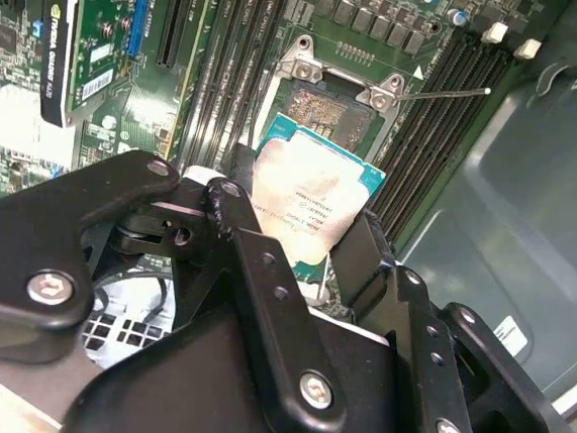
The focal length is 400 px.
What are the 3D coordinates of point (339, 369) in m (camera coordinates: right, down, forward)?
(0.010, 0.030, 0.078)

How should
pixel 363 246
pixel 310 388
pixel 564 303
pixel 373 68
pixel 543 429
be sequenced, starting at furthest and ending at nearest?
pixel 373 68 > pixel 564 303 > pixel 363 246 > pixel 543 429 > pixel 310 388

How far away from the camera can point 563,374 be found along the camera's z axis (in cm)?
15.1

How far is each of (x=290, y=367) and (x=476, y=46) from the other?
0.707 ft

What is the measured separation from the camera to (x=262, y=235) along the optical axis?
0.307 ft

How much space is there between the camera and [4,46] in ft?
0.703

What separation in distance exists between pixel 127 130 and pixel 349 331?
20.4 centimetres

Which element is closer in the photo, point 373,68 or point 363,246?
point 363,246

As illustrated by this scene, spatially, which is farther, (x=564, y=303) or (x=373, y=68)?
(x=373, y=68)

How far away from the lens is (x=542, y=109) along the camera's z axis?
211mm

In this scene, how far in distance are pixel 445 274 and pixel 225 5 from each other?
0.635 feet

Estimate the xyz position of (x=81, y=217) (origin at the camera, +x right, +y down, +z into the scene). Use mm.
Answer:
(-40, 0, 75)

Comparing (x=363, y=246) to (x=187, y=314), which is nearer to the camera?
(x=187, y=314)

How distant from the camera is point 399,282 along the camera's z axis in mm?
117

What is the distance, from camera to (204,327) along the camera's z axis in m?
0.071

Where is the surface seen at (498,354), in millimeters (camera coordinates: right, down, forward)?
(53, 35, 103)

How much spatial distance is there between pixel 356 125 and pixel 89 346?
0.836 ft

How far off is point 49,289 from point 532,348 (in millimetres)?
180

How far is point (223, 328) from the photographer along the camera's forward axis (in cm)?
7.3

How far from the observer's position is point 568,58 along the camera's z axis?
0.663ft

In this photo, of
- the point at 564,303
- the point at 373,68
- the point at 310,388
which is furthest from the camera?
the point at 373,68

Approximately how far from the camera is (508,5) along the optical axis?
21.0 centimetres
